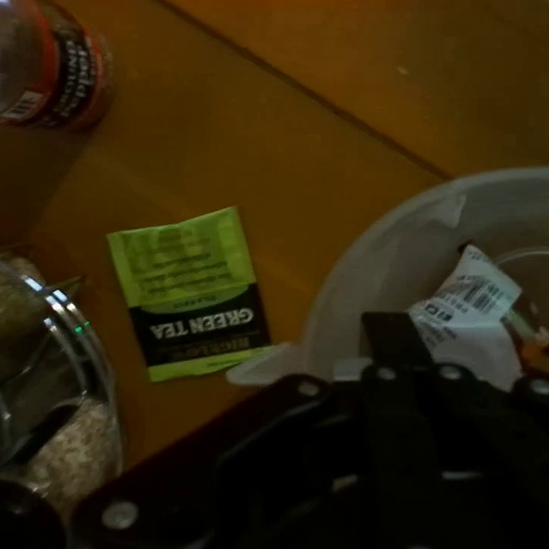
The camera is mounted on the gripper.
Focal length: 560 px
Set the gripper width for the green tea packet: how wide is it? (in inches) Tell me briefly.
About 2.6 inches.
Estimate the camera's range to the green tea packet. (in inches) Tell me briefly.
I'd estimate 10.6 inches.
